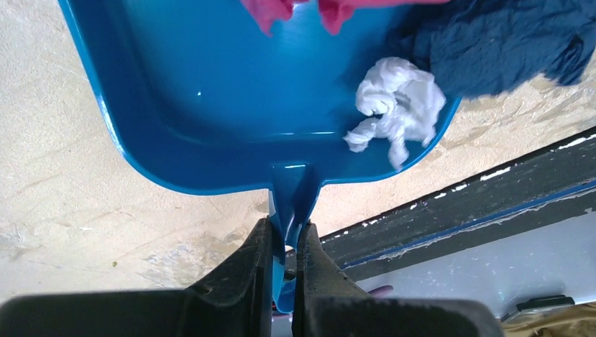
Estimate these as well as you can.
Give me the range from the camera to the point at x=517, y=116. approx. 0.16 m
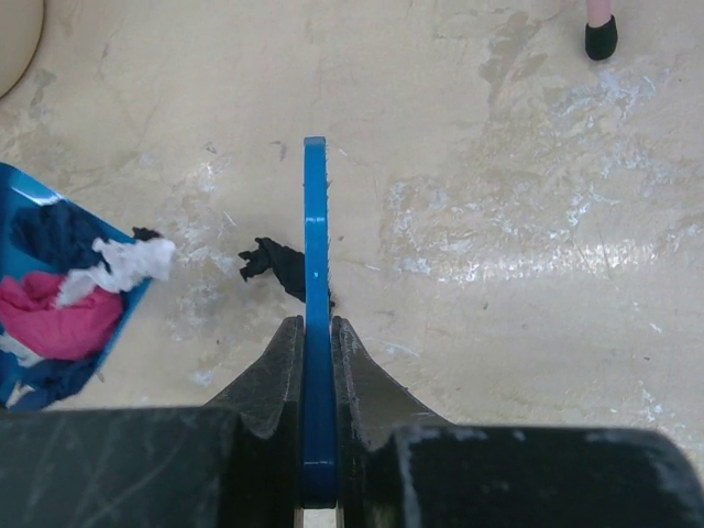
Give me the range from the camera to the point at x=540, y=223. approx. 0.35 m
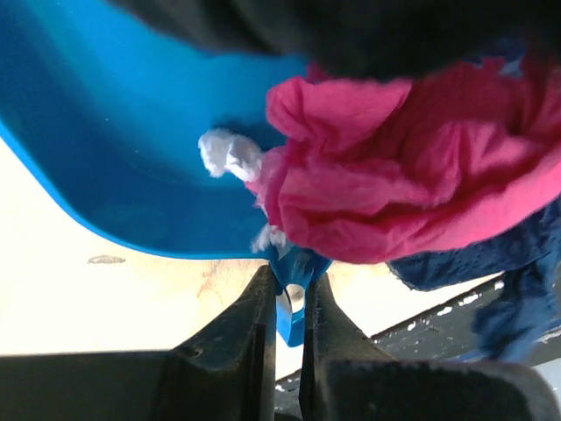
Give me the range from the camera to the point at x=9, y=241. approx. 0.14 m
